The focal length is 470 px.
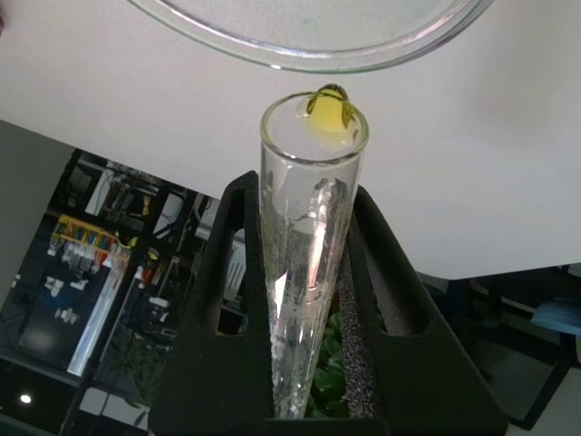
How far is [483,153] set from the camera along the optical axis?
0.214 meters

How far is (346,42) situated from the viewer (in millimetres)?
109

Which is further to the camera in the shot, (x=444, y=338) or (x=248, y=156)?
(x=248, y=156)

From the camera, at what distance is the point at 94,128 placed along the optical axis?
40.6 cm

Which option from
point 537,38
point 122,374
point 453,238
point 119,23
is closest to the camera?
point 537,38

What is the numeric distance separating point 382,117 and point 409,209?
0.121 meters

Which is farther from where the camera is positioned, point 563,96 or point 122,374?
point 122,374

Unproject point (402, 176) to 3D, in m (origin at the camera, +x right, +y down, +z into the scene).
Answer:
(0.063, -0.024, 0.272)

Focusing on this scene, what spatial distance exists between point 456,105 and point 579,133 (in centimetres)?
4.3

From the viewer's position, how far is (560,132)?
0.179m

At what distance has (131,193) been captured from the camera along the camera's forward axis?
114.63 inches

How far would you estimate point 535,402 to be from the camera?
2300 millimetres

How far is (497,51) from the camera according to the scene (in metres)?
0.149

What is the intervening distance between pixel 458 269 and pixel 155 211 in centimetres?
119.9

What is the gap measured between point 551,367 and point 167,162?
2.244m

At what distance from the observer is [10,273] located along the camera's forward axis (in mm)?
836

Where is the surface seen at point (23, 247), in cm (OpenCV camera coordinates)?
(-50.4, 5.5, 85.4)

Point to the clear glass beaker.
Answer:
[305,230]
